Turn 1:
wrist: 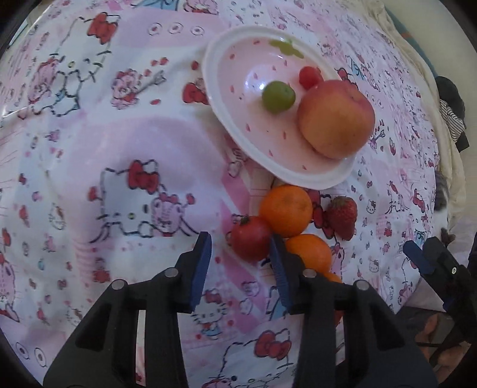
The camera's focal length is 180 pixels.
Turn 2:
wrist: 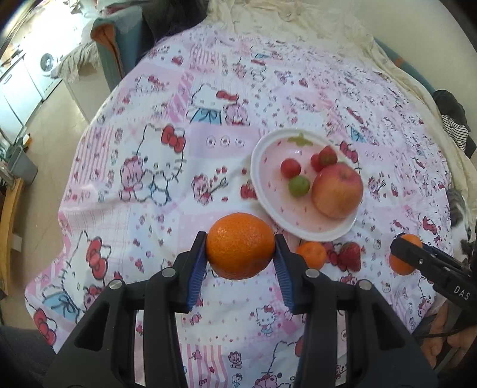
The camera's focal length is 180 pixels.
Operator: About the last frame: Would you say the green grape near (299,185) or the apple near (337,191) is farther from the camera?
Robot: The green grape is more distant.
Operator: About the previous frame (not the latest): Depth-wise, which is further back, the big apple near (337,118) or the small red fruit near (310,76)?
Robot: That would be the small red fruit.
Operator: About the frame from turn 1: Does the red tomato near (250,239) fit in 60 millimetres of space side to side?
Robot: yes
